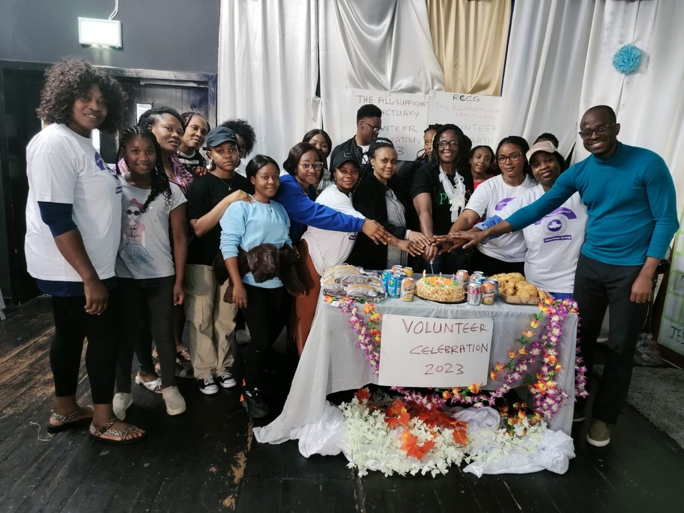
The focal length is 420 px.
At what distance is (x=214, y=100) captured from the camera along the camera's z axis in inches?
142

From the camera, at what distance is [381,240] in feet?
7.23

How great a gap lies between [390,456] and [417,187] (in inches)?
58.0

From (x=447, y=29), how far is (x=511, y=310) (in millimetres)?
2692

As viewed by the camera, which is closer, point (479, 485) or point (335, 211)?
point (479, 485)

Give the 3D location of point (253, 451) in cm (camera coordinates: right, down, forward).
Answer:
(-41, 90, 193)

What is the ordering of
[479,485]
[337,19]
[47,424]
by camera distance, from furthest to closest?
[337,19] → [47,424] → [479,485]

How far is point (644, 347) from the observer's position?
3354 millimetres

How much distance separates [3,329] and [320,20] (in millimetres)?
3493

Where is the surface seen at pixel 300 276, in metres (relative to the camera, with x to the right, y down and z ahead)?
(-0.23, 0.11, 2.27)

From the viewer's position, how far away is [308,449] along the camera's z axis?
6.16 feet

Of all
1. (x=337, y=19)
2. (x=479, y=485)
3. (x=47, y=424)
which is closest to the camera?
(x=479, y=485)

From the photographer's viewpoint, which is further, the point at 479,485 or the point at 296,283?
the point at 296,283

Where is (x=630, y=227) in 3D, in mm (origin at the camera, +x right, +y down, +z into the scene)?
(1318, -132, 1903)

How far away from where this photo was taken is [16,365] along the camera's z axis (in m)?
2.68

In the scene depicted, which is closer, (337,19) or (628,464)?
(628,464)

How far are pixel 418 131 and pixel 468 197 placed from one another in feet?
3.73

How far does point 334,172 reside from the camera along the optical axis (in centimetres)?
232

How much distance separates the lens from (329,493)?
1677 mm

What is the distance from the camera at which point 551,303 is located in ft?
6.07

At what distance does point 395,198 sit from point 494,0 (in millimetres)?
2263

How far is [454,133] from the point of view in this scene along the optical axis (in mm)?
2512

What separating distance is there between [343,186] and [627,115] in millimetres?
2759
